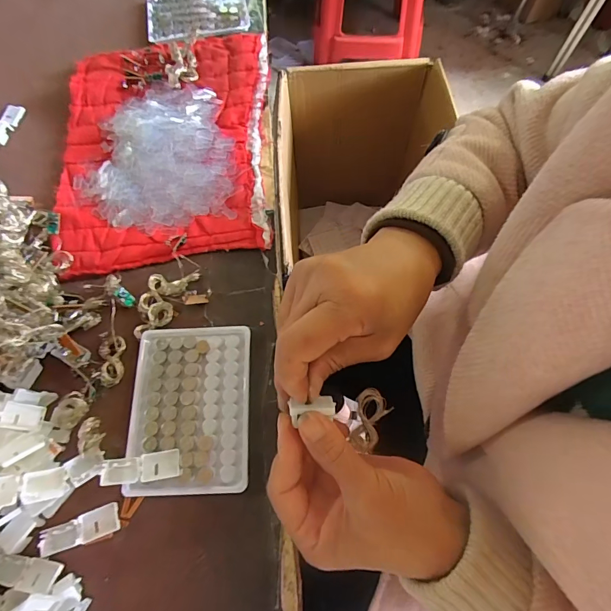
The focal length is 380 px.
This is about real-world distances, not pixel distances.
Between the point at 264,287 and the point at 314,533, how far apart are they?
0.684ft

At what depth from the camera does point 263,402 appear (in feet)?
1.058

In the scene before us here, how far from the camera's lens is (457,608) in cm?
21.6

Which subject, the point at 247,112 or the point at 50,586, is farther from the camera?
the point at 247,112

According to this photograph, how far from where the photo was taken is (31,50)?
511 mm

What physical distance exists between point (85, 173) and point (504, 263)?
41.4 centimetres

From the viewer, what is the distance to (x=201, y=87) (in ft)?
1.472

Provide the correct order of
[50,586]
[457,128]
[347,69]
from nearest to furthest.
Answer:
[50,586], [457,128], [347,69]

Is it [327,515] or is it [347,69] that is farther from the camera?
[347,69]

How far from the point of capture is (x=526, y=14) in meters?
1.466

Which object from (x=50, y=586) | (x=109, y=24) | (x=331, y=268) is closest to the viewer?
(x=331, y=268)

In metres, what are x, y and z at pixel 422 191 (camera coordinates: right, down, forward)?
(0.084, -0.082, 0.275)

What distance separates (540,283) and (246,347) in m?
0.227

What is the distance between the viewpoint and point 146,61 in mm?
457

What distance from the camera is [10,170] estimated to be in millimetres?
421

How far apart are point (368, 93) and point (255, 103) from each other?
17.78 inches

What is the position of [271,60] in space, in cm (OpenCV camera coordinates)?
(-13.5, -97.3, 150.1)

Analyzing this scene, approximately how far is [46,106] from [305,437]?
498mm

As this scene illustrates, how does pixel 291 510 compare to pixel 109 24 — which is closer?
pixel 291 510

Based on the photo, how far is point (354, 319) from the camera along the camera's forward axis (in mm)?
200

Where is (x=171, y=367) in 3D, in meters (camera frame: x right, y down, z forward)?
(-0.113, 0.052, 0.325)

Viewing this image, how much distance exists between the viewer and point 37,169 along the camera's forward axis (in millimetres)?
421

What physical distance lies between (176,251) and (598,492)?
0.351 meters
